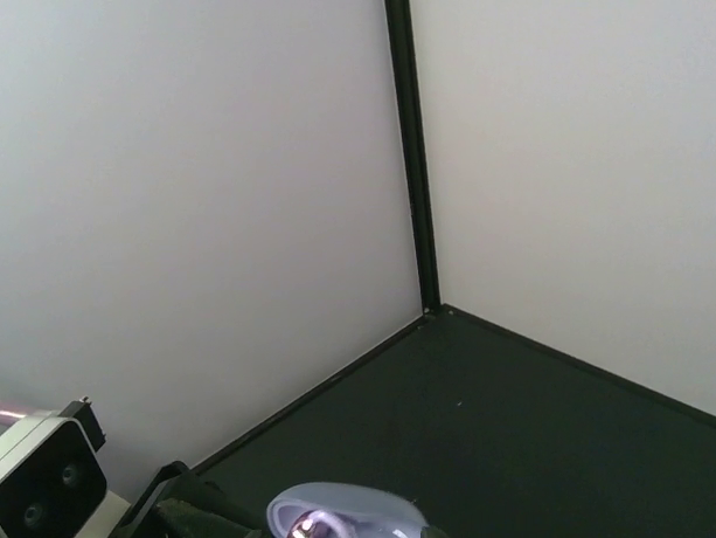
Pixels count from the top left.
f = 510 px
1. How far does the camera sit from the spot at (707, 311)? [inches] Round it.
26 inches
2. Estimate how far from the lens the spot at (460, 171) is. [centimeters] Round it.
87 centimeters
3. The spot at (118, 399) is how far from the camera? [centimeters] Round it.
70 centimeters
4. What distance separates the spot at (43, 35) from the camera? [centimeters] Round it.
54 centimeters
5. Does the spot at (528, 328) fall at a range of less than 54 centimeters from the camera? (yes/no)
No
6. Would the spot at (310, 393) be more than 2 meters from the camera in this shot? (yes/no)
No
